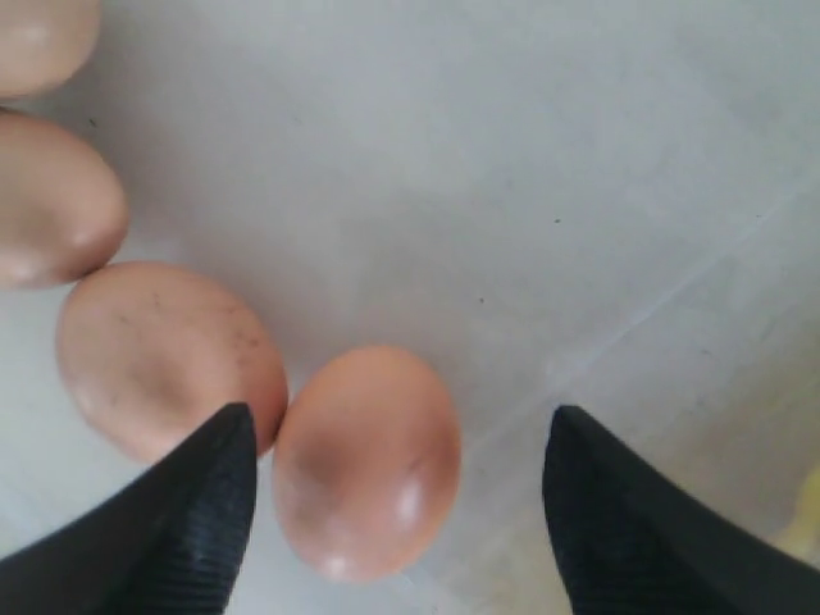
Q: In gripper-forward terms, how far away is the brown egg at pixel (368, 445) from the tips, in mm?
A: Around 7 millimetres to go.
